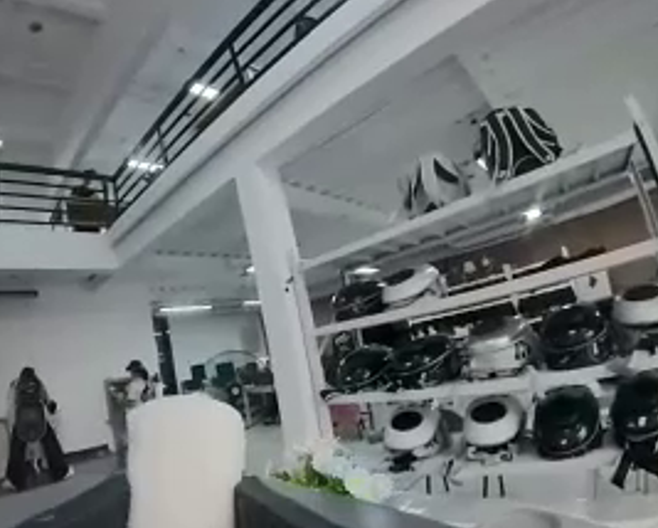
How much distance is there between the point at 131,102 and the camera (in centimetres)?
590.0

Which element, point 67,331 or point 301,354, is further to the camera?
point 67,331

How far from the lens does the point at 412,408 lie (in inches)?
84.44

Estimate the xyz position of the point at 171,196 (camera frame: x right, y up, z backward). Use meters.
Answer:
(-1.369, 0.636, -3.125)

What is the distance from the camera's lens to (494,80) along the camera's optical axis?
249.8cm

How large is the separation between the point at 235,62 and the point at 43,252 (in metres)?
2.773

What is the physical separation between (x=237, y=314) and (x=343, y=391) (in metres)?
5.011

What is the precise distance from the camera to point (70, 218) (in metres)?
3.831

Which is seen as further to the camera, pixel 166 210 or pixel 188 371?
pixel 188 371

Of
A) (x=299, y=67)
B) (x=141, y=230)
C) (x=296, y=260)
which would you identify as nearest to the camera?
(x=299, y=67)

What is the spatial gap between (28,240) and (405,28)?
3869 millimetres

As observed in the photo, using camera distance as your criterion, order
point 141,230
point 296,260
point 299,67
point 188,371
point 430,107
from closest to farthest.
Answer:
point 299,67
point 296,260
point 430,107
point 141,230
point 188,371

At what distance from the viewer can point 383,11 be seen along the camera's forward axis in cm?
187.2

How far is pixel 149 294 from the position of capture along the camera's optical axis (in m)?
5.406

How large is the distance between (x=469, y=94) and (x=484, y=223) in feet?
3.644

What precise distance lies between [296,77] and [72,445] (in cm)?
493.5

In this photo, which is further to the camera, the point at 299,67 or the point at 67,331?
the point at 67,331

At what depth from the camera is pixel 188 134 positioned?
11.830ft

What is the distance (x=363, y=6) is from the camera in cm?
189.3

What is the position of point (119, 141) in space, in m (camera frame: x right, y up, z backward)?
(-4.122, 2.654, -6.725)

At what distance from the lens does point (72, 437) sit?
12.401 feet

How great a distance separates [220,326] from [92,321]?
2.452 metres

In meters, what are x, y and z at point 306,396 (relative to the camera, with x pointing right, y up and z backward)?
(-0.108, -0.802, -2.248)
